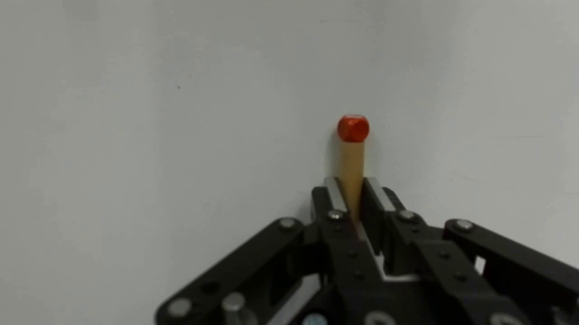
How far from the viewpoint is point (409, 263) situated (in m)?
0.106

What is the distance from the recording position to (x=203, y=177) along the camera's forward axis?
0.585 feet

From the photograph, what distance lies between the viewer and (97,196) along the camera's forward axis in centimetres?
18.8

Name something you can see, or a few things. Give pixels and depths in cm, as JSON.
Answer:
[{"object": "pen", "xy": [352, 160], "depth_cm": 15.9}]

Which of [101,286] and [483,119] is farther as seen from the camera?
[101,286]

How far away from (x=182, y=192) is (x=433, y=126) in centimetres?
13.4

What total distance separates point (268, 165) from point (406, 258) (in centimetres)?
8.6

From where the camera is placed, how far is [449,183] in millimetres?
167

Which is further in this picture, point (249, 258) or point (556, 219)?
point (556, 219)

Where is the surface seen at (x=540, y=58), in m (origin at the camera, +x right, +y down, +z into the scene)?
(0.112, -0.047, 0.148)

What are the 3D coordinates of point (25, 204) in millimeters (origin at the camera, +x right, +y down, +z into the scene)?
(-154, 24, 194)

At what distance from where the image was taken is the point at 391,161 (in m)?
0.166

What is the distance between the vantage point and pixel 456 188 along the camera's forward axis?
0.548 feet

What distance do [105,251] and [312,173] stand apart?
0.132 metres

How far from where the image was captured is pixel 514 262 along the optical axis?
4.00 inches

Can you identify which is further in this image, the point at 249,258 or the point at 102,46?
the point at 102,46

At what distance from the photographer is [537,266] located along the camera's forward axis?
99mm

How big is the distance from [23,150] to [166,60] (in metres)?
0.100
